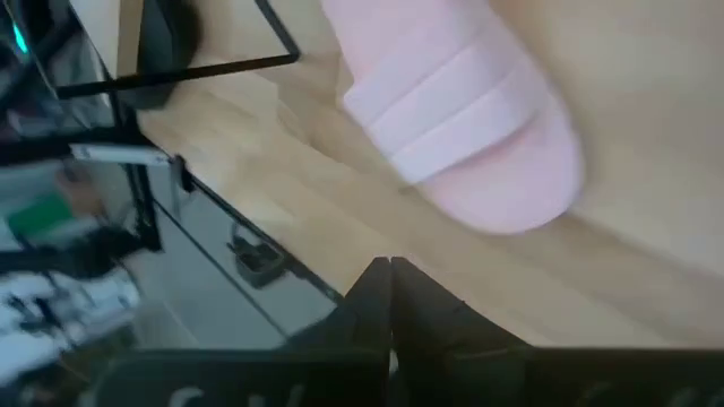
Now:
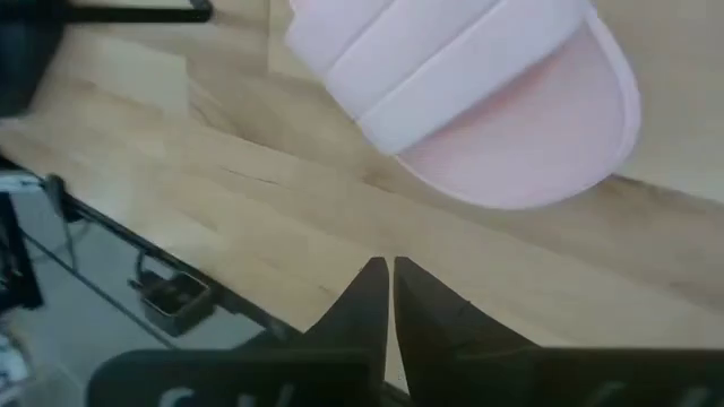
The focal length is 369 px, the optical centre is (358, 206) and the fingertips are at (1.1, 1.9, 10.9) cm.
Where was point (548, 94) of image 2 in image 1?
[524, 153]
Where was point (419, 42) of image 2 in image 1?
[432, 113]
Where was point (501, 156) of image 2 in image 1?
[488, 194]
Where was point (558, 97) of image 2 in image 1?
[530, 157]
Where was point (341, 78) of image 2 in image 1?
[379, 130]
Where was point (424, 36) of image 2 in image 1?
[436, 110]
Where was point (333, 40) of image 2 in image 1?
[374, 106]
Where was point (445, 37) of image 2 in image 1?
[449, 112]
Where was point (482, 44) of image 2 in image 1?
[473, 119]
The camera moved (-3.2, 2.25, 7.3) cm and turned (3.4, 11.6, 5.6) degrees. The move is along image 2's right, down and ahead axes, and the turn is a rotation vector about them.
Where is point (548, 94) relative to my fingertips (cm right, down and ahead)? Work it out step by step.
Match in image 1: (524, 153)
Lens distortion: small
Corrected for the turn = (524, 153) rotated by (-3.4, -11.6, -5.6) degrees = (435, 167)
Parallax in x = 435 - 548 = -113 px
Pixels from centre = 435 - 358 = 77 px
Depth = (focal length × move right - pixels from centre × move ahead) / parallax = (369 × (-3.2) - 77 × 7.3) / (-113) = (-1180.8 - 562.1) / (-113) = -1742.9 / (-113) = 15.4 cm
Right of the camera = (x - centre x) × depth / focal length = (548 - 358) × 15.4 / 369 = 7.9 cm
Down from the camera = (y - centre y) × depth / focal length = (94 - 206) × 15.4 / 369 = -4.7 cm
From the fingertips = (right, down, depth) - fingertips = (7.9, -4.7, 15.4) - (1.1, 1.9, 10.9) = (6.8, -6.6, 4.5) cm
Would the fingertips close on that exact spot? no
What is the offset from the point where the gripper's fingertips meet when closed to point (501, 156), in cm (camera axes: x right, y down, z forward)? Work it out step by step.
Match in image 1: (488, 194)
Lens distortion: small
Corrected for the turn = (488, 194) rotated by (-3.4, -11.6, -5.6) degrees = (408, 208)
Parallax in x = 408 - 501 = -93 px
Pixels from centre = 408 - 358 = 50 px
Depth = (focal length × move right - pixels from centre × move ahead) / parallax = (369 × (-3.2) - 50 × 7.3) / (-93) = (-1180.8 - 365) / (-93) = -1545.8 / (-93) = 16.6 cm
Right of the camera = (x - centre x) × depth / focal length = (501 - 358) × 16.6 / 369 = 6.4 cm
Down from the camera = (y - centre y) × depth / focal length = (156 - 206) × 16.6 / 369 = -2.2 cm
From the fingertips = (right, down, depth) - fingertips = (6.4, -2.2, 16.6) - (1.1, 1.9, 10.9) = (5.3, -4.1, 5.7) cm
Would the fingertips close on that exact spot? no
